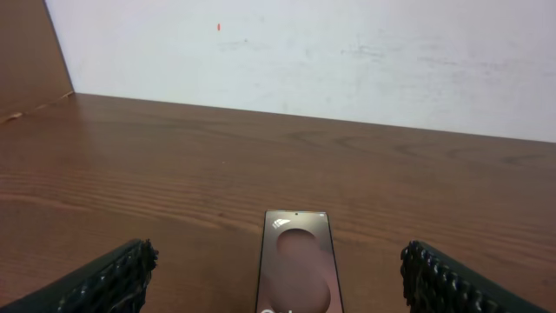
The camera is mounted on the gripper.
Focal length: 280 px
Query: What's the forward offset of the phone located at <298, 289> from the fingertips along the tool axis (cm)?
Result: Around 11.0 cm forward.
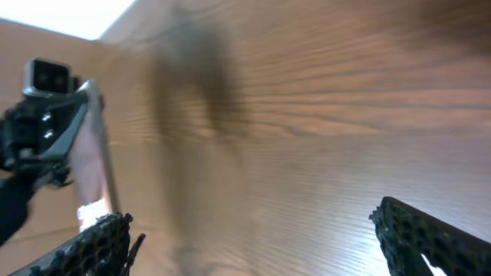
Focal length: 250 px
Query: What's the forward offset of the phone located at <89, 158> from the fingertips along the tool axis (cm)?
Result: Around 14.6 cm forward.
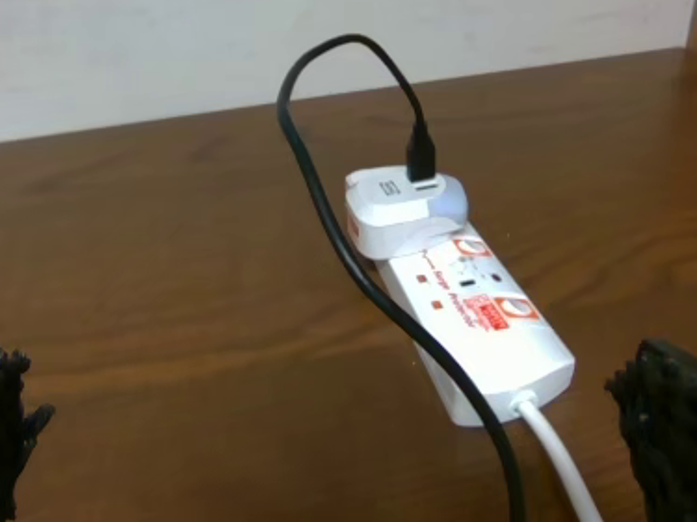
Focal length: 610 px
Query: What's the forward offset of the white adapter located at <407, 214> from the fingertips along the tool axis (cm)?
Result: Around 22.9 cm forward.
